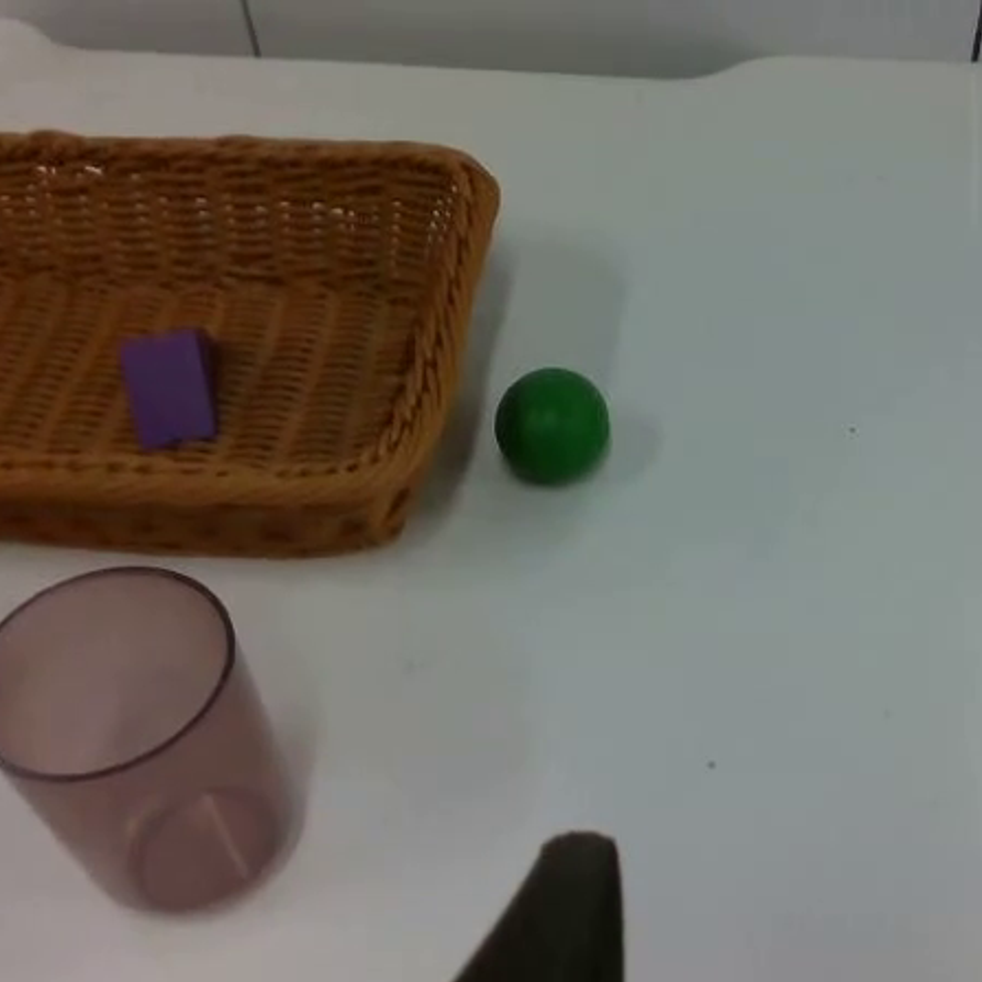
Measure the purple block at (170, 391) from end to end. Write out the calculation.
Physical size: about 4.3 cm
Endpoints: (163, 334), (177, 445)
Size in pixels = sqrt((177 - 163)^2 + (445 - 334)^2) = 112 px
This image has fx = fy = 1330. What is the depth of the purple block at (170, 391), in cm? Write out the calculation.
Distance = focal length * physical size / size in pixels = 1330 * 4.3 / 112 = 51.1 cm
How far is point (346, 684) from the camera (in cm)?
46.7
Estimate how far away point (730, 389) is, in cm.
56.7
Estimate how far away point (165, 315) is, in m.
0.587
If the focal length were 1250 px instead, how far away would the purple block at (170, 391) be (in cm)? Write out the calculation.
Distance = focal length * physical size / size in pixels = 1250 * 4.3 / 112 = 48.0 cm
